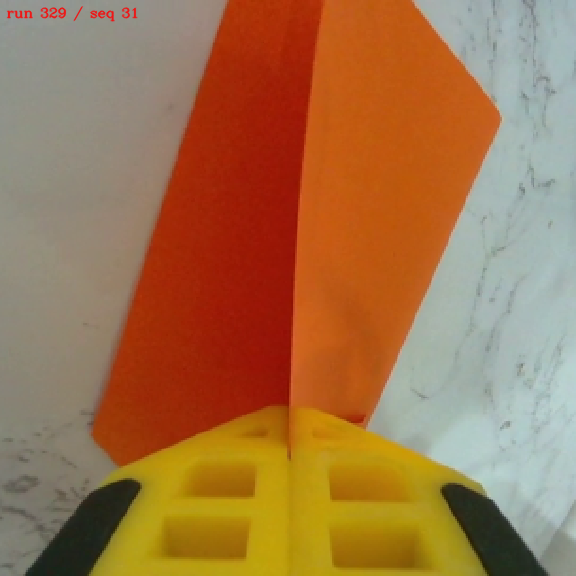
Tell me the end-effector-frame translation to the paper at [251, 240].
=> Left by 0.008 m, then up by 0.033 m, then forward by 0.021 m.
